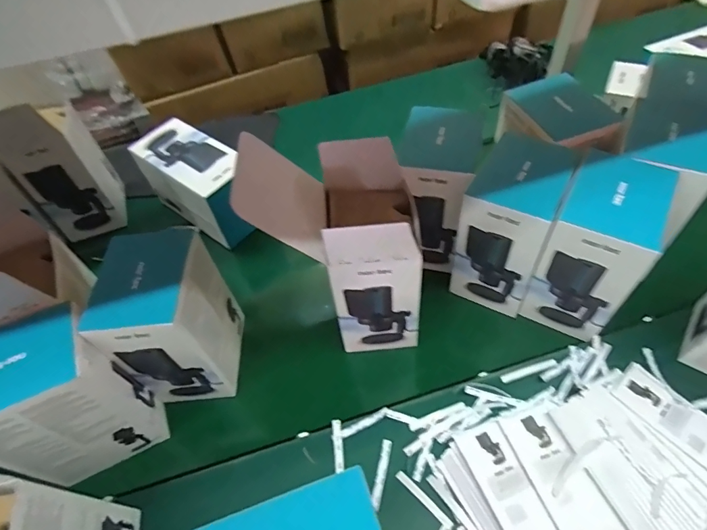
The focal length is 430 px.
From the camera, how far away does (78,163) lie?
0.79 meters

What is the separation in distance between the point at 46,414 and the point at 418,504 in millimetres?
457

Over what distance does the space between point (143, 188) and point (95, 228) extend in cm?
17.2

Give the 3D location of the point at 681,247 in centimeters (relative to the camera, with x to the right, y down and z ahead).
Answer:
(73.5, -4.0, 96.0)

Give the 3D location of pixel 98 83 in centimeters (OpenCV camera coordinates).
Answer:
(-87.4, -62.2, 146.8)

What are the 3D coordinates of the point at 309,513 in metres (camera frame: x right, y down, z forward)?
(-0.035, 0.195, 0.336)

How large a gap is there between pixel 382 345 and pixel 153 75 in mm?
885

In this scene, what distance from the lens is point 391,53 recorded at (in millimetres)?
1152

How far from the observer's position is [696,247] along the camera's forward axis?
93.6 centimetres

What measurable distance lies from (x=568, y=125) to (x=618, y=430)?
452mm

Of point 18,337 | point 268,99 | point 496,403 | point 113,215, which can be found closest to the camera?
point 18,337

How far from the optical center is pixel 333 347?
2.447 ft

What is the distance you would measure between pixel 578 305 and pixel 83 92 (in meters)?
1.62

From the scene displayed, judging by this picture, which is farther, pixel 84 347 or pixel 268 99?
pixel 268 99

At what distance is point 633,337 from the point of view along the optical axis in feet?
2.13

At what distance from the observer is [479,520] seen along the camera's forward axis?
1.740ft

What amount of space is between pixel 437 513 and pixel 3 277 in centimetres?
58.9

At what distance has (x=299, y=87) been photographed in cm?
115.5

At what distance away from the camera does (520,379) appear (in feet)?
2.10

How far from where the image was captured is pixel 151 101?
112.0 cm

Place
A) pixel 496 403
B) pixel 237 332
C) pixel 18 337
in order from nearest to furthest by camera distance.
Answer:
pixel 18 337 → pixel 496 403 → pixel 237 332

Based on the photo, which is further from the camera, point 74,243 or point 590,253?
point 74,243

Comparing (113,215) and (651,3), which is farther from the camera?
(651,3)
